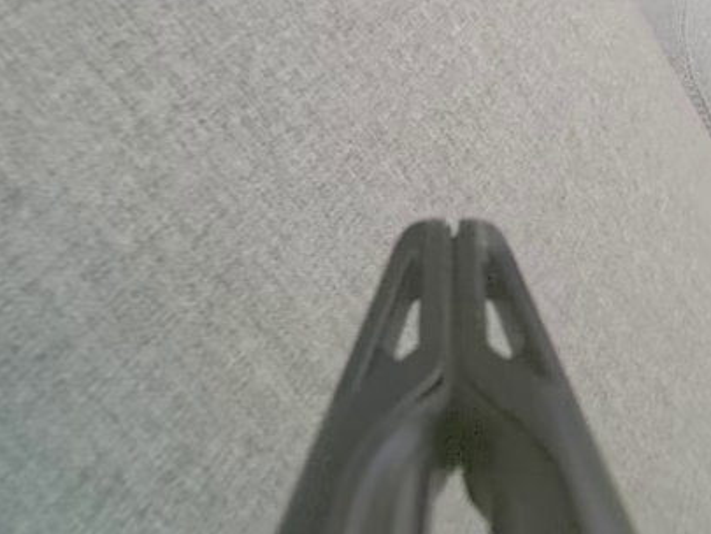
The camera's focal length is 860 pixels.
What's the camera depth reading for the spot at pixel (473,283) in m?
0.091 metres

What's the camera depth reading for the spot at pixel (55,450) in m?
0.127 metres

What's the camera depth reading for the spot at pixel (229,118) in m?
0.159 metres

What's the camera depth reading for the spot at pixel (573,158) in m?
0.252 metres

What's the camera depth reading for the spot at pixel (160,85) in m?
0.151 metres

